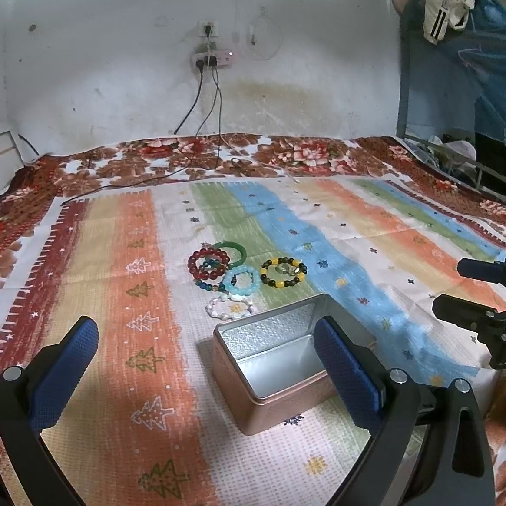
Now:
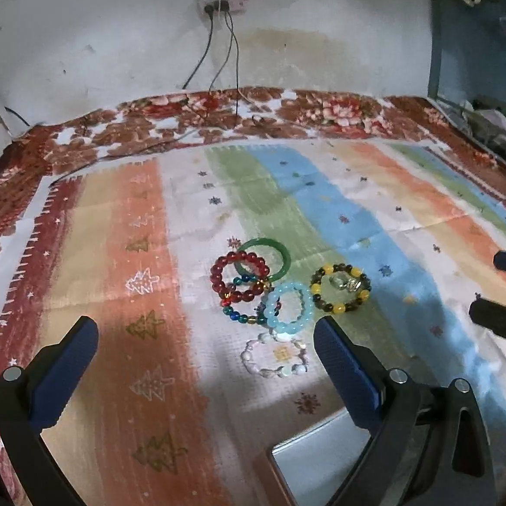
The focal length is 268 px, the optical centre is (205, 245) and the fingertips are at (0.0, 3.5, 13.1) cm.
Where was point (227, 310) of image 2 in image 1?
[198, 282]
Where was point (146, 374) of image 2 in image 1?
[139, 317]
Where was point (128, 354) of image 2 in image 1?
[127, 305]
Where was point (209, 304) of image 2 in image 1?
[186, 280]
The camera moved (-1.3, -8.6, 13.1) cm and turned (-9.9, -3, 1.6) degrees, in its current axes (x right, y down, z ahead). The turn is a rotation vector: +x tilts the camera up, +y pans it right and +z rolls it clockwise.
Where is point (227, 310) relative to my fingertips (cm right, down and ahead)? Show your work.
Match in image 1: (198, 282)
Lens distortion: small
Without the rotation = (198, 282) rotated by (9.9, 3, -1.6) degrees = (212, 235)
Disparity in y = 235 - 310 = -75 px
Pixels from centre = 235 - 245 = -10 px
Depth = (focal length × move down - pixels from centre × move ahead) / disparity = (268 × (-8.6) - (-10) × 13.1) / (-75) = (-2304.8 - (-131)) / (-75) = -2173.8 / (-75) = 29.0 cm
Right of the camera ≈ 2.5 cm
Down from the camera ≈ 7.1 cm
From the fingertips = (right, down, depth) - fingertips = (2.5, 7.1, 29.0) - (0.0, 3.5, 13.1) = (2.5, 3.6, 15.9) cm
Between the fingers? no
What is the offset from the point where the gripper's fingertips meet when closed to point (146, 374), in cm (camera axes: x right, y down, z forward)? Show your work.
Match in image 1: (139, 317)
Lens distortion: too large to triangulate
Depth by eye ≈ 23.0 cm
Right of the camera ≈ -5.6 cm
Down from the camera ≈ 12.3 cm
From the fingertips = (right, down, depth) - fingertips = (-5.6, 12.3, 23.0) - (0.0, 3.5, 13.1) = (-5.6, 8.8, 9.9) cm
Between the fingers? no
